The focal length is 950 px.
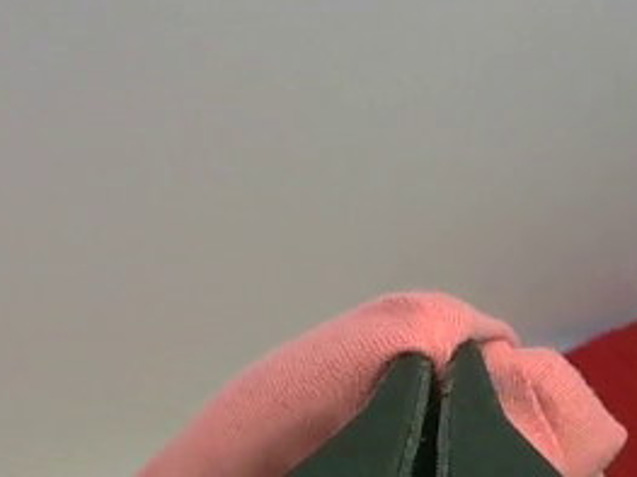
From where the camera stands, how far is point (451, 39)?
0.63m

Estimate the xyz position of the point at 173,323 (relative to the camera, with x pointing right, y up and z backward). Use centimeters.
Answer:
(-9.4, -5.6, -65.7)

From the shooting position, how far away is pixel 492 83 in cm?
67.1

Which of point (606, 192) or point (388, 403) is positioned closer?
point (388, 403)

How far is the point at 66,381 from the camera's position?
64.3 centimetres

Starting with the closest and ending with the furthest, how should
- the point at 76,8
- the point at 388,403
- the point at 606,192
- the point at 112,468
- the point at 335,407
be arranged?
1. the point at 388,403
2. the point at 335,407
3. the point at 76,8
4. the point at 112,468
5. the point at 606,192

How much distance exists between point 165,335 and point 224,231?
0.283 feet

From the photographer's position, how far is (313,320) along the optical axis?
0.72m

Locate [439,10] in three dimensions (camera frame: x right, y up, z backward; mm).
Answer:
(79, 147, -608)

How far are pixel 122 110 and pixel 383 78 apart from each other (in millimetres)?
170

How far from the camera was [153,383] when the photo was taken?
2.239 ft

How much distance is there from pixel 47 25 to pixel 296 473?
44.4 centimetres

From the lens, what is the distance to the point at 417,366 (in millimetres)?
128

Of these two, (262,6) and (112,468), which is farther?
(112,468)

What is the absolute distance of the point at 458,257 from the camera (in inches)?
30.35

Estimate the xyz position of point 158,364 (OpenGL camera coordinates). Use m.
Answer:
(-0.106, -0.086, -0.674)

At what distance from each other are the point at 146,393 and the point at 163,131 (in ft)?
0.69

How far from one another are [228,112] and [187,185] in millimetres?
52

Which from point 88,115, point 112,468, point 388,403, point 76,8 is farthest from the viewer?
point 112,468

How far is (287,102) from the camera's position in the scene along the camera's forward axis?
59.5 centimetres

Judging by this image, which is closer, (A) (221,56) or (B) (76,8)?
(B) (76,8)

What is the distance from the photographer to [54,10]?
49.3 cm

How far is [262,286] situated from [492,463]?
589 millimetres
